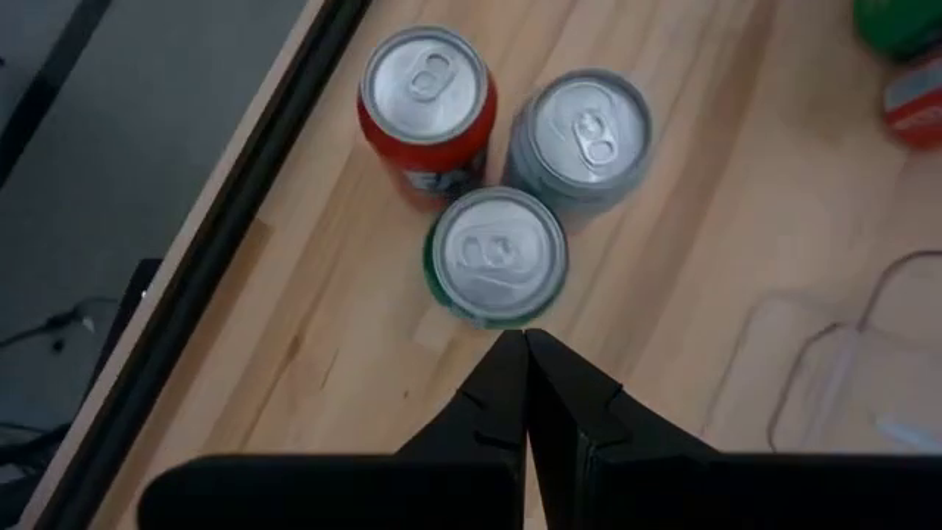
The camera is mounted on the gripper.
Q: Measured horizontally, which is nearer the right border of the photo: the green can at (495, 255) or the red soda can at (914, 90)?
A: the red soda can
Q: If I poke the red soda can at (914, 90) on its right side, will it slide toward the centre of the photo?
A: yes
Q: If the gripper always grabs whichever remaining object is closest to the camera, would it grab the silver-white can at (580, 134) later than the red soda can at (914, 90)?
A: no
